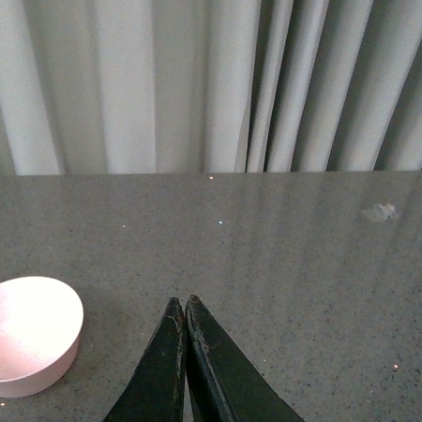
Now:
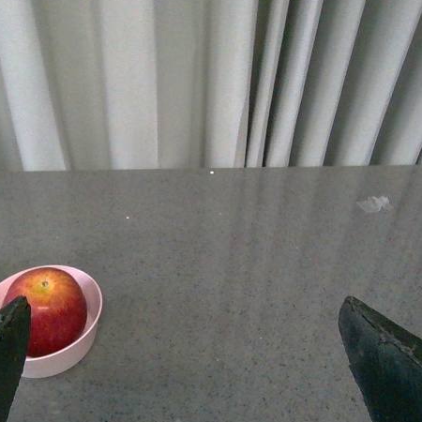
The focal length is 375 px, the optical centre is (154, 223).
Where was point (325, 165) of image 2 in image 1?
[329, 170]
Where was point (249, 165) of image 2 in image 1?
[250, 169]
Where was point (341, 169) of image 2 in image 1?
[346, 174]
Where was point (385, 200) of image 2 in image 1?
[392, 208]
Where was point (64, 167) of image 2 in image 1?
[58, 170]
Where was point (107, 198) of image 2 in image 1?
[102, 205]
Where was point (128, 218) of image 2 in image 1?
[124, 226]
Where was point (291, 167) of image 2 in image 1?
[293, 172]
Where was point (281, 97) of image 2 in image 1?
[284, 100]
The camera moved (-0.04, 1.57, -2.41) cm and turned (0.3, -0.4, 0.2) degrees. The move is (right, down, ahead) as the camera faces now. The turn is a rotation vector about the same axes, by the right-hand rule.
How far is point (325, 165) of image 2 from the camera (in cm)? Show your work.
In image 1: (329, 170)
Lens distortion: small
Corrected for the turn = (329, 170) rotated by (-0.3, 0.4, -0.2) degrees = (332, 171)
Disparity in x = 332 - 325 = 7 px, too small to triangulate
Estimated depth ≈ 73.6 cm
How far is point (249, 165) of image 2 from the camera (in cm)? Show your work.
In image 1: (250, 169)
Lens distortion: small
Corrected for the turn = (250, 169) rotated by (-0.3, 0.4, -0.2) degrees = (253, 171)
Disparity in y = 171 - 165 = 6 px, too small to triangulate
Estimated depth ≈ 71.2 cm
